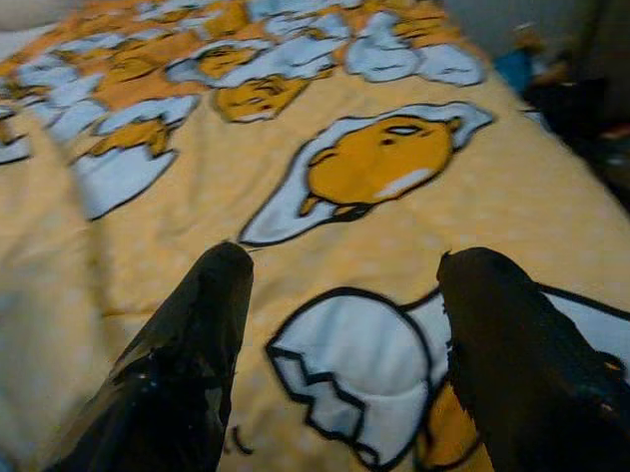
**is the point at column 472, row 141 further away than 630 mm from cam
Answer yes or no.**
No.

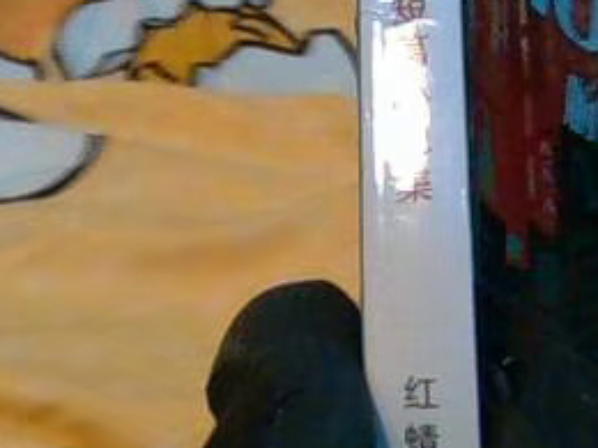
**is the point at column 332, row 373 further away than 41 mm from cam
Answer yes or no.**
Yes.

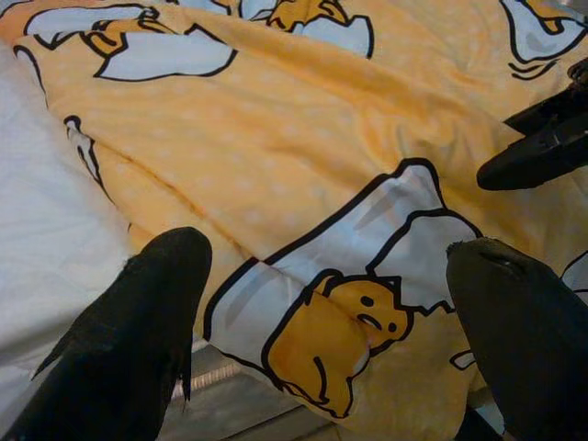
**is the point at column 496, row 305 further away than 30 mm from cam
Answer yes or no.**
Yes.

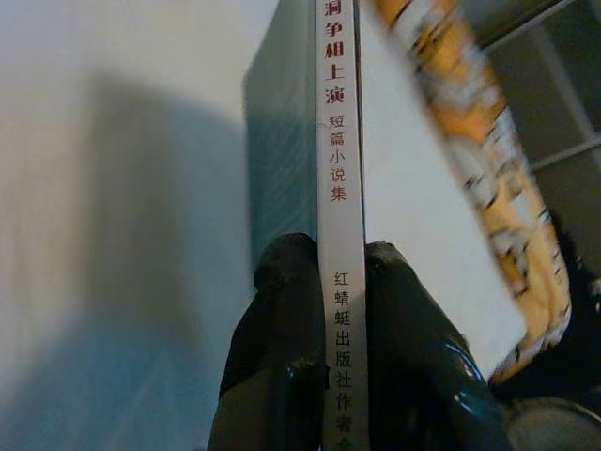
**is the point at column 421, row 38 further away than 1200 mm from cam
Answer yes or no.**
No.

